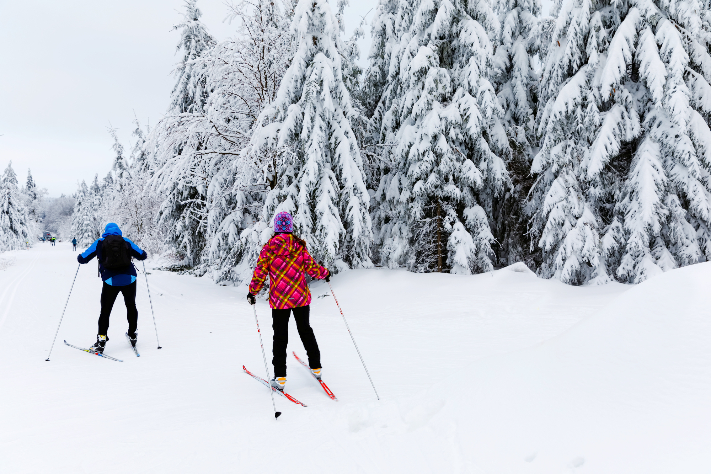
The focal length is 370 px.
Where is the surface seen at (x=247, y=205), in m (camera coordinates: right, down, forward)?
(-3.65, -1.07, 12.38)

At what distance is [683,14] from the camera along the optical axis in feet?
27.6

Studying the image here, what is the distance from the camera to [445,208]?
1099 centimetres

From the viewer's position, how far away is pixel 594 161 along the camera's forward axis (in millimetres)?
8914

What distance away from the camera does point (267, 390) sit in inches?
155

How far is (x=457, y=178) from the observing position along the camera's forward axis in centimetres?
1103

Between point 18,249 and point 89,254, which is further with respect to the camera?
point 18,249

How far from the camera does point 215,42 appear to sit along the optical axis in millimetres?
16219

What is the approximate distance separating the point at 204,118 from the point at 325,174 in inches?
159

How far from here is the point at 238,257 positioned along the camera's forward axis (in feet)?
44.3

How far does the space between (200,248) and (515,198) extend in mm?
14817

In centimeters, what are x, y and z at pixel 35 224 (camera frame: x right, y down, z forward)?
(-6370, -240, 7294)

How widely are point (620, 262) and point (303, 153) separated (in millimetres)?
8892

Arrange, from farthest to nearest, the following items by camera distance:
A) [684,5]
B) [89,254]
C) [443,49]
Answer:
1. [443,49]
2. [684,5]
3. [89,254]

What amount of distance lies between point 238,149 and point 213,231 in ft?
12.0

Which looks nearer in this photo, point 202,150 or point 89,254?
point 89,254

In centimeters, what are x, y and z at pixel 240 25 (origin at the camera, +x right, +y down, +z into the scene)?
(-337, -620, 1077)

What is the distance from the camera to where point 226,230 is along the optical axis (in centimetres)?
1288

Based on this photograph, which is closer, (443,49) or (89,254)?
(89,254)

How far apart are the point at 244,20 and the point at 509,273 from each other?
10.0 meters

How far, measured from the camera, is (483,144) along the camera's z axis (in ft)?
35.4

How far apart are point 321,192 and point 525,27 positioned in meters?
9.31

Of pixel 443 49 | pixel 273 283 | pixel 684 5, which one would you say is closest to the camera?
pixel 273 283
